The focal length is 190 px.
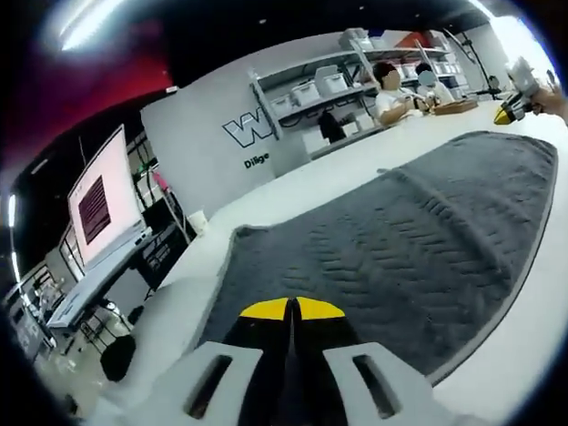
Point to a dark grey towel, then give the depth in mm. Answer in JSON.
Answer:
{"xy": [405, 241], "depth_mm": 165}

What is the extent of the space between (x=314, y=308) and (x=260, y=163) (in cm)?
273.8

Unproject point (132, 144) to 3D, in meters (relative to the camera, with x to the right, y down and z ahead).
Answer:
(-2.909, -1.309, 2.677)

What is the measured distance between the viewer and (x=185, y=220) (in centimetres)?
248.5

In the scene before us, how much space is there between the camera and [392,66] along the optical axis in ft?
3.57

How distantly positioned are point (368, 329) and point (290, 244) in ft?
0.60

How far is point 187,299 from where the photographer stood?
271 mm

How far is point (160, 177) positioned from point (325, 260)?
2.79m

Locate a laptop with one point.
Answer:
[100, 209]

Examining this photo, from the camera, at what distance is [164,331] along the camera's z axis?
0.667ft

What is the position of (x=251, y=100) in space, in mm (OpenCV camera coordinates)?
(-476, -1616, 2427)

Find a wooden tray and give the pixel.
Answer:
(455, 106)

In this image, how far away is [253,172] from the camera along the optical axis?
271.2 cm

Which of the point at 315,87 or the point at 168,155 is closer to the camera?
the point at 315,87

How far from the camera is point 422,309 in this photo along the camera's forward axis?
0.09 meters

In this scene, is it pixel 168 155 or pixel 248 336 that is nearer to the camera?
pixel 248 336

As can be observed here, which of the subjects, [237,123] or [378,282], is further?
[237,123]

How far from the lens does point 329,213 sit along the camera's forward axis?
0.32m

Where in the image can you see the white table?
(287, 191)

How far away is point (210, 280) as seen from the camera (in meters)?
0.30

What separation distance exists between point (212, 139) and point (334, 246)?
8.961 feet
